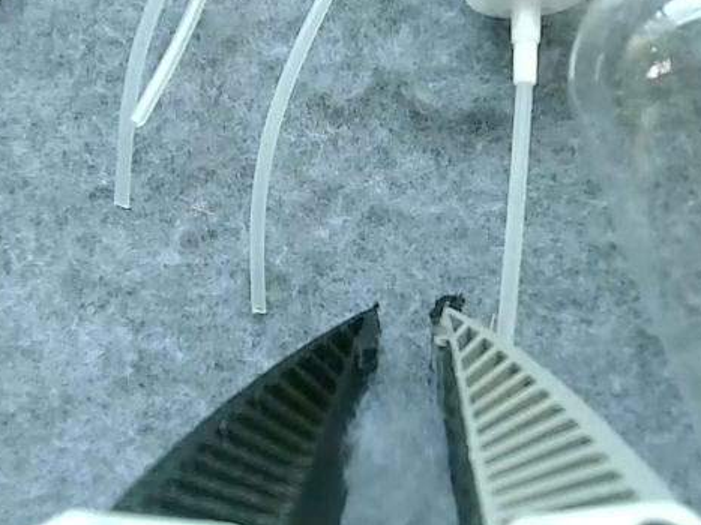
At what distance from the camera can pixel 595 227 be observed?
127 millimetres

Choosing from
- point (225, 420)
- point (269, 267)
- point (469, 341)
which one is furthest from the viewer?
point (269, 267)

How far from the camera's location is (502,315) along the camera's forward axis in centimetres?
13.2

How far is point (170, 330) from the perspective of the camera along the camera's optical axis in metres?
0.153

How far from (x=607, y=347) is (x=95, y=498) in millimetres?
116

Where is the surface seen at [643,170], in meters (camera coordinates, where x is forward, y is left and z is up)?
(0.121, -0.054, 0.017)

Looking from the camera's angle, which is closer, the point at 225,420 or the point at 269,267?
the point at 225,420

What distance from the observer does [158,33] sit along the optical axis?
15.4 centimetres

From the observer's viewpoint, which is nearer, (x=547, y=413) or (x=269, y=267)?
(x=547, y=413)

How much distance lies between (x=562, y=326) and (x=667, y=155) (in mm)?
37

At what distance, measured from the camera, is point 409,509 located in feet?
0.452

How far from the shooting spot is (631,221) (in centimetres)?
12.5

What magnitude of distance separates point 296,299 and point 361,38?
5.6cm

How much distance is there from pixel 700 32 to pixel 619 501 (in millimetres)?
75

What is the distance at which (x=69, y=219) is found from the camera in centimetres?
16.1

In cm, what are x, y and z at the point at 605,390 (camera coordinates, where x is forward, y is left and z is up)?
(12.6, -4.8, -2.4)

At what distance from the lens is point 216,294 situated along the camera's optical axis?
150 mm

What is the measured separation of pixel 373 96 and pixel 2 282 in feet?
0.322

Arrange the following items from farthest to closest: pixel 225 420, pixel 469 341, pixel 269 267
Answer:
pixel 269 267 → pixel 469 341 → pixel 225 420

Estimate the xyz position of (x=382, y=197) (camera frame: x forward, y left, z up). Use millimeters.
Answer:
(138, -6, 13)

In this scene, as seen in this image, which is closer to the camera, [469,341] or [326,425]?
[326,425]

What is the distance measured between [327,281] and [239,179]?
30 mm

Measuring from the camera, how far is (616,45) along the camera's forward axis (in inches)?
4.41
